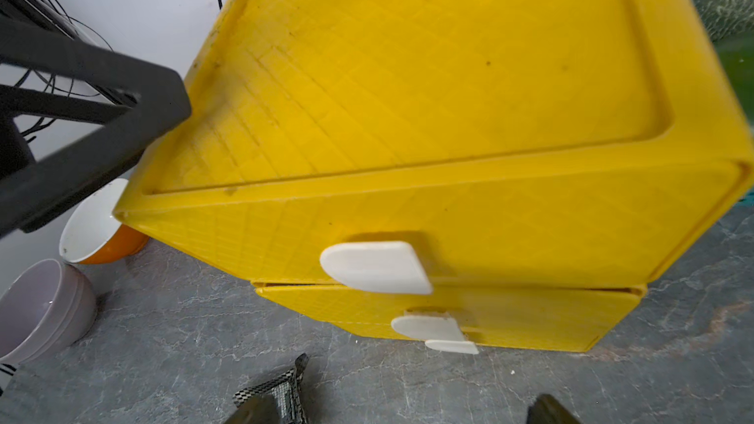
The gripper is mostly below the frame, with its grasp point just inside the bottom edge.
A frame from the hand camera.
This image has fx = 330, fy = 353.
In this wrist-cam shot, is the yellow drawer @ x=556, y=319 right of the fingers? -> yes
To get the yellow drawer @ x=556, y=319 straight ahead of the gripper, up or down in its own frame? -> down
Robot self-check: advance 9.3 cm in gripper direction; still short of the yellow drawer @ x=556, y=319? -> no
